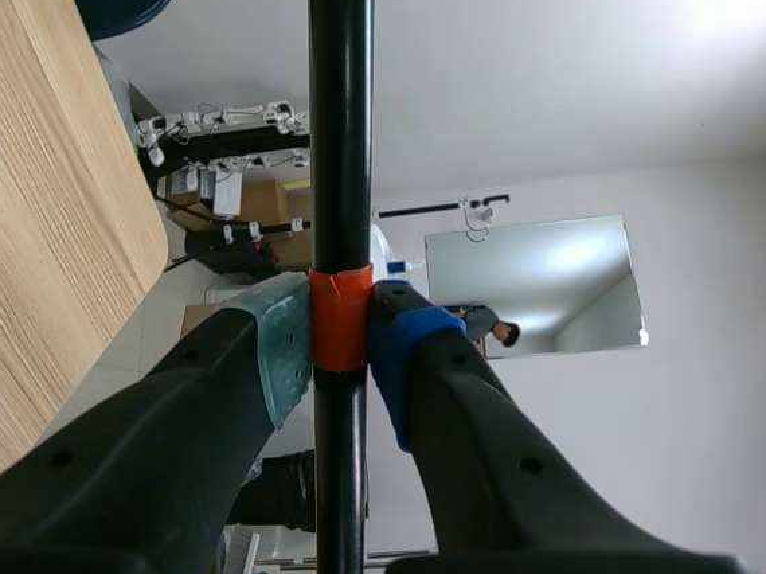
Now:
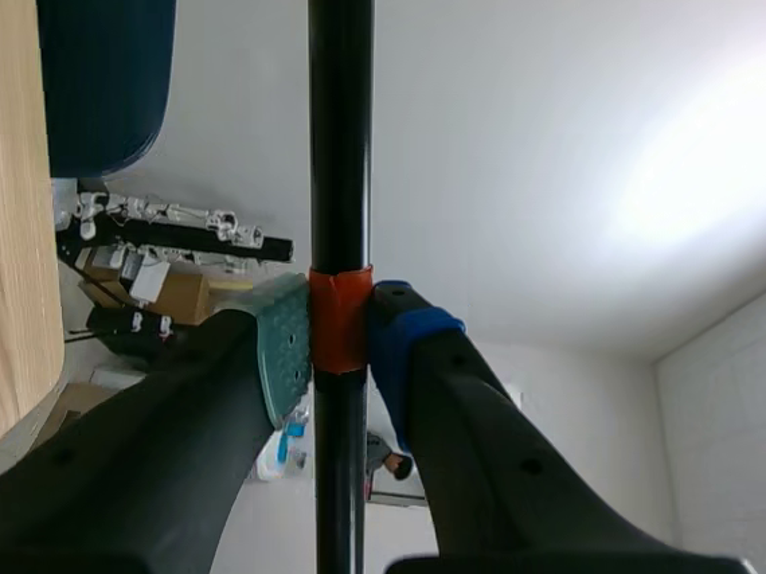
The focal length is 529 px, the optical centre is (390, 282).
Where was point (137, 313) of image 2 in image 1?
[226, 226]
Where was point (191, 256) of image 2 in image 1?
[259, 159]
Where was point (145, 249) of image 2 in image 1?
[215, 164]
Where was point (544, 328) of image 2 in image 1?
[639, 146]
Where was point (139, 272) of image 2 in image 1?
[215, 189]
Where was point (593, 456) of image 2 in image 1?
[713, 269]
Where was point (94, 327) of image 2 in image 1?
[192, 251]
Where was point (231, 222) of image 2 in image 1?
[287, 111]
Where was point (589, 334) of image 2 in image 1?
[691, 140]
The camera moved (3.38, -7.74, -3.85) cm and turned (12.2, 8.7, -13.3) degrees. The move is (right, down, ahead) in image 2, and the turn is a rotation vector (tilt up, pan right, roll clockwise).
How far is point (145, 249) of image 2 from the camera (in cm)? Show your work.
Same point in image 1: (215, 164)
Lens distortion: small
With the camera's turn undone = (215, 164) rotated by (-12.2, -8.7, 13.3) degrees = (149, 227)
Disparity in y = 227 - 249 = -22 px
Pixels from centre = 227 - 282 = -55 px
Depth = (focal length * move down - pixels from centre * move ahead) / disparity = (529 * (-7.74) - (-55) * (-3.85)) / (-22) = (-4094.46 - 211.75) / (-22) = -4306.21 / (-22) = 195.7 cm
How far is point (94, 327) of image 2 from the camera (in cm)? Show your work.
Same point in image 1: (192, 251)
Lens distortion: small
With the camera's turn undone = (192, 251) rotated by (-12.2, -8.7, 13.3) degrees = (95, 307)
Disparity in y = 307 - 327 = -20 px
Pixels from centre = 307 - 282 = 25 px
Depth = (focal length * move down - pixels from centre * move ahead) / disparity = (529 * (-7.74) - 25 * (-3.85)) / (-20) = (-4094.46 - (-96.25)) / (-20) = -3998.21 / (-20) = 199.9 cm
